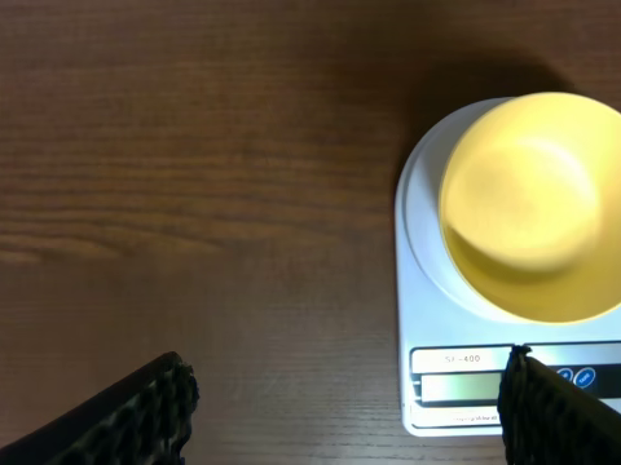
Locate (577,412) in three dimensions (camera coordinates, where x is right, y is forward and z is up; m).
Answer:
(0.044, 0.065, -0.030)

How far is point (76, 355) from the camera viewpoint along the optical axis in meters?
0.317

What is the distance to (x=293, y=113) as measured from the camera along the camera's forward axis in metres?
0.307

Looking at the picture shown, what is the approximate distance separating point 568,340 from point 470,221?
102 mm

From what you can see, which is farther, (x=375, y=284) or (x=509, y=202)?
(x=375, y=284)

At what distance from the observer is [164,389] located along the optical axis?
0.091 m

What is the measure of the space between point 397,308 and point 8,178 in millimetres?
302

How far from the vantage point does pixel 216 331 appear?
30.6 cm

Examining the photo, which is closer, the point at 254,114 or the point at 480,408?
the point at 480,408

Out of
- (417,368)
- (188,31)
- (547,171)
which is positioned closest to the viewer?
(547,171)

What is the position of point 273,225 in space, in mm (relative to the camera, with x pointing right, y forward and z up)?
(-25, 305, 5)

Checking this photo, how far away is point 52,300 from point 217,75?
0.204m

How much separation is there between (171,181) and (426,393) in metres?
0.231

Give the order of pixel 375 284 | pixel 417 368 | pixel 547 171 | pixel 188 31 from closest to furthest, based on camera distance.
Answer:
pixel 547 171 < pixel 417 368 < pixel 375 284 < pixel 188 31

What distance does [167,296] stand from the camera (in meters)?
0.312

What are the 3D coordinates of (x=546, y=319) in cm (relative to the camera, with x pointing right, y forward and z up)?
(12.0, 20.2, -4.4)

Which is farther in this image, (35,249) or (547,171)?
(35,249)

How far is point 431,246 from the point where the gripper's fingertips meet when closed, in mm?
173

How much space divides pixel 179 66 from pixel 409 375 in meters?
0.274

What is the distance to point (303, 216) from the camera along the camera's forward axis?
0.992 ft

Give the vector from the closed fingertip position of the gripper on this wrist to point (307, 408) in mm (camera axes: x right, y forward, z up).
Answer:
(-10, 200, -90)

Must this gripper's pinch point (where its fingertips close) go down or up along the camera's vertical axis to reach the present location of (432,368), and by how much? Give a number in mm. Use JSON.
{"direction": "down", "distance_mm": 55}

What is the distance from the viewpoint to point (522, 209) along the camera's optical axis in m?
0.247

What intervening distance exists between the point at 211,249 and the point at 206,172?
56 millimetres

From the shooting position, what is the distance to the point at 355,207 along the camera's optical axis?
29.8 cm

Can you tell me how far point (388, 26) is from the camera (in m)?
0.302

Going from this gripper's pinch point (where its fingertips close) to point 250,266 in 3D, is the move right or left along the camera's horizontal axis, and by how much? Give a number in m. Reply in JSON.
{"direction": "left", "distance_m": 0.050}
